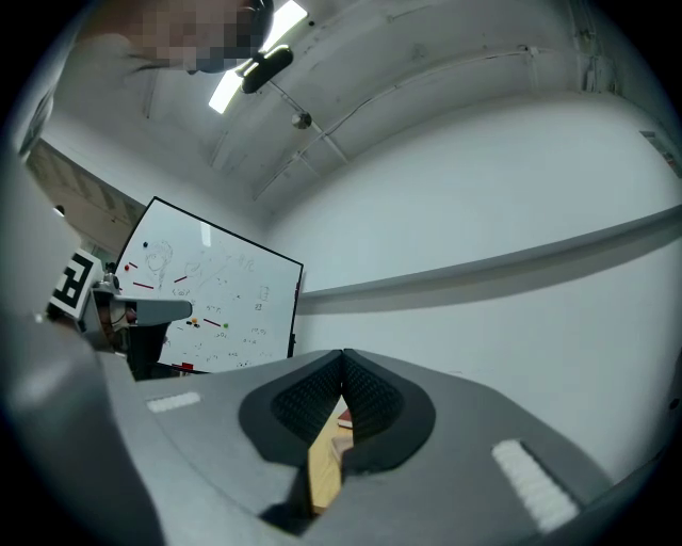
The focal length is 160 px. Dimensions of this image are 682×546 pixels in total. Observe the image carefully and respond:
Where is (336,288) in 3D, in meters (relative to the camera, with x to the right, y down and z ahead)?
(-0.051, 0.121, 1.062)

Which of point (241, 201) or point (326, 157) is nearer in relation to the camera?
point (326, 157)

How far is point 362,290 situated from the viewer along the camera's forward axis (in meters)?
1.050

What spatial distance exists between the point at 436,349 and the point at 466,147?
128.0 cm

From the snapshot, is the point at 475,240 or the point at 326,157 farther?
the point at 326,157

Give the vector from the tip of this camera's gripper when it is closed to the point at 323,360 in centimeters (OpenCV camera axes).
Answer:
(-0.6, 0.4, -1.4)

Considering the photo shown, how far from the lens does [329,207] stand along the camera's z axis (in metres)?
1.481

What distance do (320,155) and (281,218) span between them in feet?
3.426

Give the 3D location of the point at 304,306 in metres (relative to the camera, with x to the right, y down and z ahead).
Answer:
(-0.357, 0.327, 1.407)

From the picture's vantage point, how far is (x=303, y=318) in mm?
1357

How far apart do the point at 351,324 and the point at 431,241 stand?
707 mm

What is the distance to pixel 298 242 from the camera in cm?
158.7

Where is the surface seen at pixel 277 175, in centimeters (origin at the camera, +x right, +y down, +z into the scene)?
(-89.1, -127.8, 189.2)

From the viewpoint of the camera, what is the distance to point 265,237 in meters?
2.376

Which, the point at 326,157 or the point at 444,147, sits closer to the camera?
the point at 444,147

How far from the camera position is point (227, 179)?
2008 millimetres

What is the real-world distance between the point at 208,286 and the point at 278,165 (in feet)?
6.521

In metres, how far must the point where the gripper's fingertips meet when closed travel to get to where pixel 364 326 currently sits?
0.931

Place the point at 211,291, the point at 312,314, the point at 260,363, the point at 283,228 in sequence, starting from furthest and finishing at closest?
the point at 283,228
the point at 312,314
the point at 260,363
the point at 211,291

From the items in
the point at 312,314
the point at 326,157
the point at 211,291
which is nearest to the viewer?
the point at 211,291

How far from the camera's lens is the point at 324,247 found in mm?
1282

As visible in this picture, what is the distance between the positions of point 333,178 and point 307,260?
104.4 cm

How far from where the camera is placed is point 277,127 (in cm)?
146.5

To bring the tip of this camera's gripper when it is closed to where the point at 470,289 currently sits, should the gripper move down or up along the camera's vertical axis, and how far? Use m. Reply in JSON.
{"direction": "down", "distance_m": 0.043}

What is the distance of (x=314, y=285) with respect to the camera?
3.878ft

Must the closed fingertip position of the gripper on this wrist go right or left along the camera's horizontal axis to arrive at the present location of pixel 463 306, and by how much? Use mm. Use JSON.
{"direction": "right", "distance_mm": 596}

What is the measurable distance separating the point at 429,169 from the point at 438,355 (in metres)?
1.133
